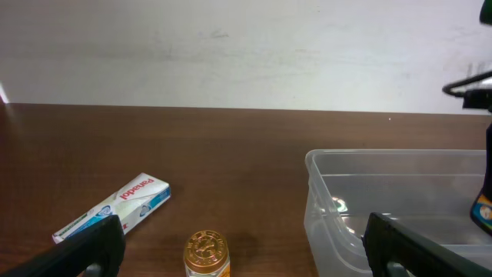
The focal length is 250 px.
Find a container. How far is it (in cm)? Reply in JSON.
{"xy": [417, 185], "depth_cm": 31.2}
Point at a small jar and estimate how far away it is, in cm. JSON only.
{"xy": [207, 261], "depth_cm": 21.5}
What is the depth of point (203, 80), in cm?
61.2
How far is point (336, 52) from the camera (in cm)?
58.8
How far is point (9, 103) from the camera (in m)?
0.617
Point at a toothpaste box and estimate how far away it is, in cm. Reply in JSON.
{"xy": [142, 195], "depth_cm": 31.1}
